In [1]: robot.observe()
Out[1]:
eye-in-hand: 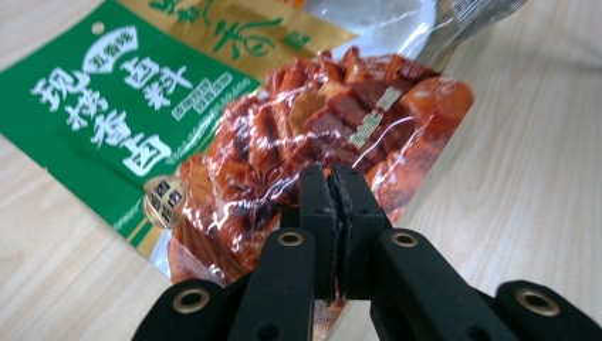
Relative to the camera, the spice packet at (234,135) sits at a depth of 15.7 centimeters.
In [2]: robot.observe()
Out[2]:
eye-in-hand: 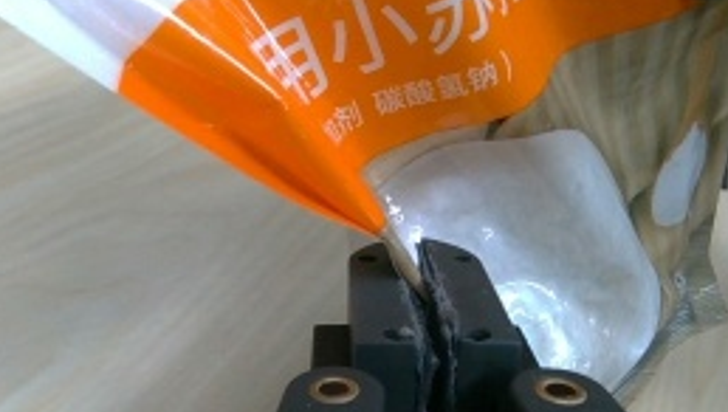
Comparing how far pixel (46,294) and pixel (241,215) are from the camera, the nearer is pixel (46,294).
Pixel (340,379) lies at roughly 7.1 centimeters from the camera.
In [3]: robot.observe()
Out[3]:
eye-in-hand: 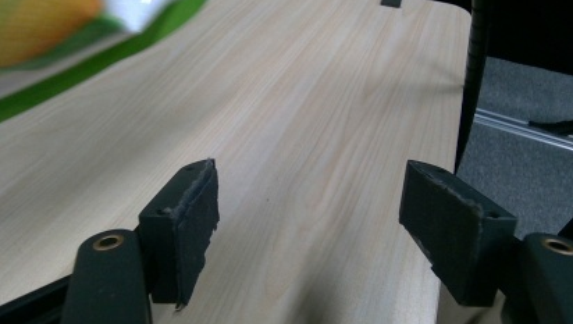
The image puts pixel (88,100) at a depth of 21.2 centimeters.
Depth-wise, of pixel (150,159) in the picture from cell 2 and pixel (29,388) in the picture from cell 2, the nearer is pixel (29,388) in the picture from cell 2.
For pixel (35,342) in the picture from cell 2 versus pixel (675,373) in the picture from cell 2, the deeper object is pixel (675,373) in the picture from cell 2.
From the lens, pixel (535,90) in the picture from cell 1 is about 21.3 centimeters away.
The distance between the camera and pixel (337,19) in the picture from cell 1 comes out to 18.5 centimeters.
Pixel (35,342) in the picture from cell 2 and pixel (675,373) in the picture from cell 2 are 21.4 centimeters apart.
